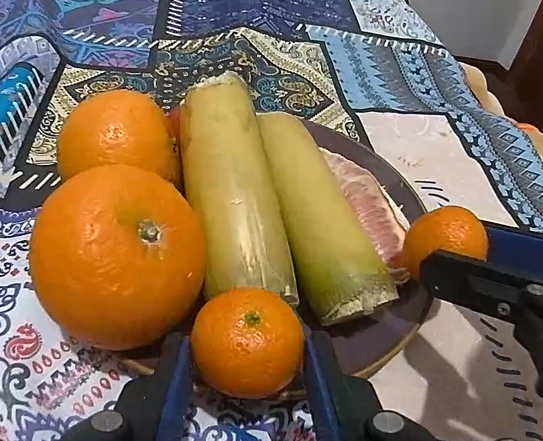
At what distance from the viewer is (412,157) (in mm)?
290

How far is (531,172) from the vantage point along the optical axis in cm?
30.7

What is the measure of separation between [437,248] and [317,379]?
8.2 centimetres

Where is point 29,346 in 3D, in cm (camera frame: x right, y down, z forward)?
(-9.8, 5.0, 14.1)

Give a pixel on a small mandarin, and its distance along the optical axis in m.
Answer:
[248,342], 0.109 m

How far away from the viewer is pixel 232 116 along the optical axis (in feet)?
0.567

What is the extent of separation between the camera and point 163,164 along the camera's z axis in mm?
168

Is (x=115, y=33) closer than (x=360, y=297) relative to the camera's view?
No

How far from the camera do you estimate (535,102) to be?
1.730 m

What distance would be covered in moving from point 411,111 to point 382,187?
15.8cm

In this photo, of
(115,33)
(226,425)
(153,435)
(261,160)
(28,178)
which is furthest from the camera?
(115,33)

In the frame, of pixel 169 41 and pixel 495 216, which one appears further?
pixel 169 41

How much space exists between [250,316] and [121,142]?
9.2 centimetres

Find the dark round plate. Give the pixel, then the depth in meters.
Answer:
(411, 203), 0.219 meters

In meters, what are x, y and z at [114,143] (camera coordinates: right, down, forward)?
(-0.063, -0.032, 0.157)

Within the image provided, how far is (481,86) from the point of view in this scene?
43.2cm

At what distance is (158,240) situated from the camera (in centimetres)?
12.6

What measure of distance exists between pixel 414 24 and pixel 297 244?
395 mm

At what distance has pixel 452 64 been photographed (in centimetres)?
41.6
